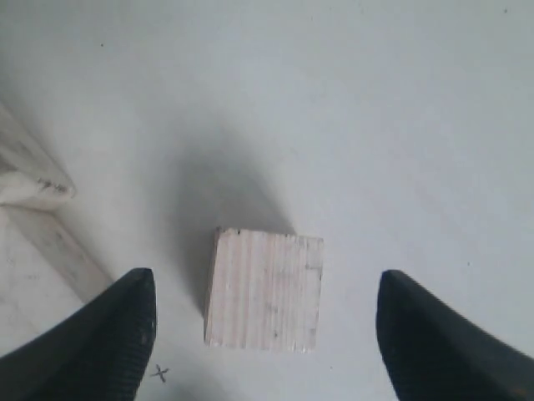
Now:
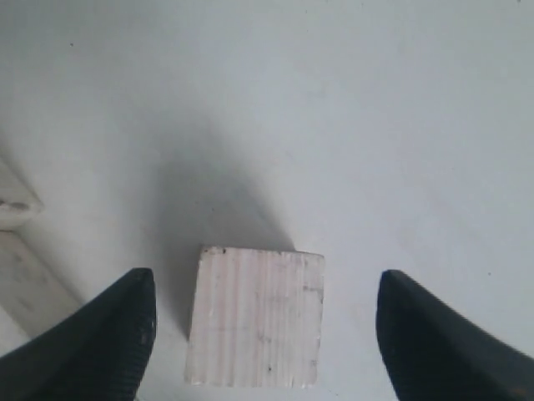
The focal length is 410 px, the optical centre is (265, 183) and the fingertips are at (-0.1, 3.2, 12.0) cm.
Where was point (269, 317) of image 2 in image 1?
[276, 291]
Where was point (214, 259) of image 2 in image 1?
[230, 239]
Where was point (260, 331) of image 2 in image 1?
[268, 302]
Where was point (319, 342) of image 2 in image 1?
[317, 313]
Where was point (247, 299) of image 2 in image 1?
[258, 274]
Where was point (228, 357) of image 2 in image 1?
[241, 323]
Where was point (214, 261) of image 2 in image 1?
[230, 241]
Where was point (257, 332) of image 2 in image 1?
[265, 303]
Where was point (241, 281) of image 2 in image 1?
[253, 259]
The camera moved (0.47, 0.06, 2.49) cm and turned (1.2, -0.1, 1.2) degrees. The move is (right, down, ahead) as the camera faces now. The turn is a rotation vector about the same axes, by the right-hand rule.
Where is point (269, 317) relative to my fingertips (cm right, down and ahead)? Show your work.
Match in image 1: (276, 291)
Lens distortion: small
With the camera's turn undone = (276, 291) rotated by (-1.2, 0.1, -1.2) degrees = (279, 300)
Disparity in y = 300 - 317 = -17 px
Pixels from centre = 300 - 183 = 117 px
Depth = (focal length * move down - pixels from centre * move ahead) / disparity = (410 * 0.06 - 117 * 2.49) / (-17) = (24.6 - 291.33) / (-17) = -266.73 / (-17) = 15.7 cm
Right of the camera = (x - centre x) * depth / focal length = (269 - 265) * 15.7 / 410 = 0.2 cm
Down from the camera = (y - centre y) * depth / focal length = (317 - 183) * 15.7 / 410 = 5.1 cm
From the fingertips = (right, down, depth) - fingertips = (0.2, 5.1, 15.7) - (-0.1, 3.2, 12.0) = (0.3, 1.9, 3.7) cm
Between the fingers? no
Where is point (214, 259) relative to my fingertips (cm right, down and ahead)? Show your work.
Match in image 1: (230, 239)
Lens distortion: small
With the camera's turn undone = (230, 239) rotated by (-1.2, 0.1, -1.2) degrees = (232, 248)
Disparity in x = 232 - 214 = 18 px
Pixels from centre = 232 - 265 = -33 px
Depth = (focal length * move right - pixels from centre * move ahead) / disparity = (410 * 0.47 - (-33) * 2.49) / 18 = (192.7 - (-82.17)) / 18 = 274.87 / 18 = 15.3 cm
Right of the camera = (x - centre x) * depth / focal length = (214 - 265) * 15.3 / 410 = -1.9 cm
Down from the camera = (y - centre y) * depth / focal length = (259 - 183) * 15.3 / 410 = 2.8 cm
From the fingertips = (right, down, depth) - fingertips = (-1.9, 2.8, 15.3) - (-0.1, 3.2, 12.0) = (-1.8, -0.4, 3.3) cm
Between the fingers? no
